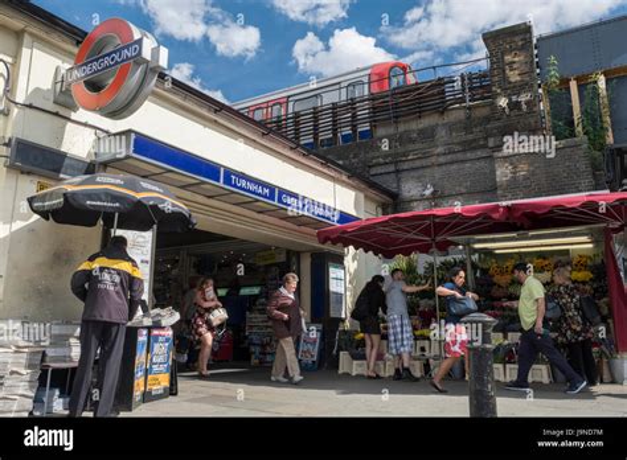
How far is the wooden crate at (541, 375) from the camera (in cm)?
832.0
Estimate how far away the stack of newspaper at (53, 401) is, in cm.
539.1
